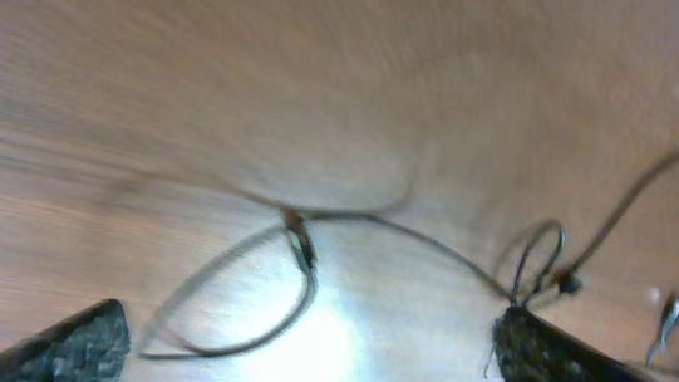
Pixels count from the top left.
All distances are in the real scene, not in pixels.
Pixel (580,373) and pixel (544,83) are 24.9 cm apart.
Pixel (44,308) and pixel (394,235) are 21.6 cm apart.
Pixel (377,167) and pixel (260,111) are 8.3 cm apart.
